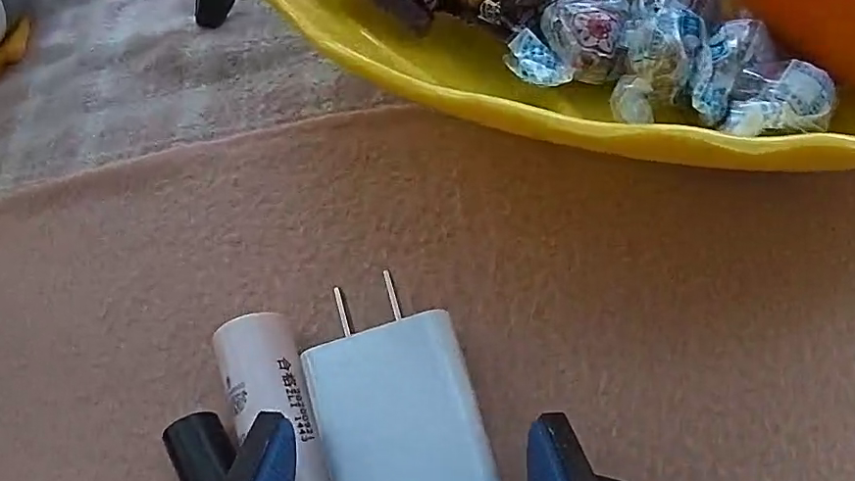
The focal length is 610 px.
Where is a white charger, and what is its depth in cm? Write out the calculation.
Pixel: (392, 393)
Edges: (316, 426), (471, 386)
Span in pixels = √((471 − 316)² + (426 − 386)²) = 160 px
Physical span ≈ 3.4 cm
Depth = focal length × physical span ÷ span in pixels = 610 × 3.4 ÷ 160 = 13.0 cm
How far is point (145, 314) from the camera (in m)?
0.171
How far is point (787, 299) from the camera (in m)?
0.136
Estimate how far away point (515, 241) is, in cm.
15.8
